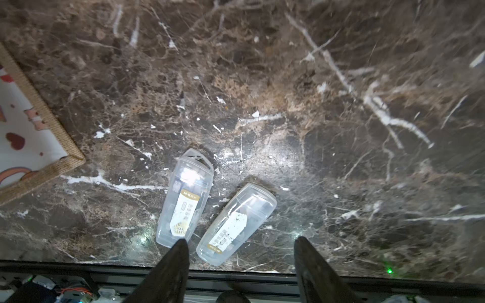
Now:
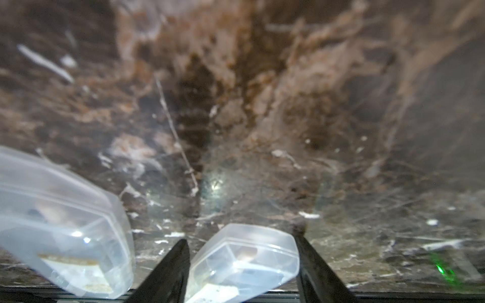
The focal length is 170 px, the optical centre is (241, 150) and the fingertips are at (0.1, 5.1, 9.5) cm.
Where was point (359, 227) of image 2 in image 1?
[307, 198]
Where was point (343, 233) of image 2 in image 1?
[301, 202]
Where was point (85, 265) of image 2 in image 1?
[193, 200]
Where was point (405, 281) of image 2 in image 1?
[351, 257]
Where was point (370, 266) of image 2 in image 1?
[323, 236]
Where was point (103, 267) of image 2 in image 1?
[198, 203]
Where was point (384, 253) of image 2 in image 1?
[326, 221]
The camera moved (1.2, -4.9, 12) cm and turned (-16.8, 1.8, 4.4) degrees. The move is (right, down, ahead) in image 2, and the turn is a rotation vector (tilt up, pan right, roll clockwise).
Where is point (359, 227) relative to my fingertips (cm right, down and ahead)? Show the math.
Match in image 1: (307, 198)
Lens distortion: small
With the camera's turn undone = (307, 198) rotated by (16.8, -1.8, -4.4) degrees = (300, 142)
Shift in y = 142 - 227 = -85 px
Pixels from centre = 142 - 150 = -8 px
Depth = (focal length · move down - pixels from centre · move ahead) / shift = (170 · (-4.9) - (-8) · 12) / (-85) = (-833 - (-96)) / (-85) = -737 / (-85) = 8.7 cm
Right of the camera ≈ 6.0 cm
Down from the camera ≈ 3.6 cm
Offset = (right, down, depth) - fingertips = (6.0, 3.6, 8.7) - (0.1, 5.1, 9.5) = (5.9, -1.5, -0.8) cm
Would the fingertips close on that exact spot? no
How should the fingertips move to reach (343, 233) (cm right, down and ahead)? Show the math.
Match in image 1: (301, 202)
Lens distortion: small
With the camera's turn undone = (301, 202) rotated by (16.8, -1.8, -4.4) degrees = (295, 146)
Shift in y = 146 - 233 = -87 px
Pixels from centre = 146 - 150 = -4 px
Depth = (focal length · move down - pixels from centre · move ahead) / shift = (170 · (-4.9) - (-4) · 12) / (-87) = (-833 - (-48)) / (-87) = -785 / (-87) = 9.0 cm
Right of the camera ≈ 5.4 cm
Down from the camera ≈ 4.1 cm
Offset = (right, down, depth) - fingertips = (5.4, 4.1, 9.0) - (0.1, 5.1, 9.5) = (5.3, -1.0, -0.5) cm
Would the fingertips close on that exact spot? no
